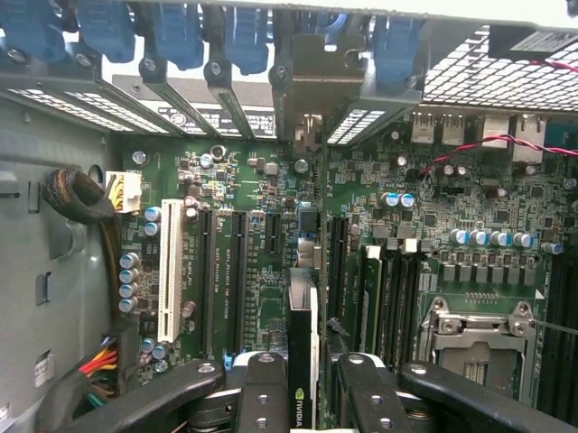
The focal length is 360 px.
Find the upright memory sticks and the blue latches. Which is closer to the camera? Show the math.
Upright memory sticks: at (372, 299), depth ≈ 21.3 cm
Blue latches: at (244, 35), depth ≈ 9.5 cm
Compare the depths: 9.5 < 21.3
Closer to the camera: blue latches
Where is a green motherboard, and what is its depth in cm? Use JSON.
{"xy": [271, 207], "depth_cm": 22.2}
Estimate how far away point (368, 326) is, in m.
0.220
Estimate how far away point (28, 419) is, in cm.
15.7
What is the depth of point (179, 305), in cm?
21.9
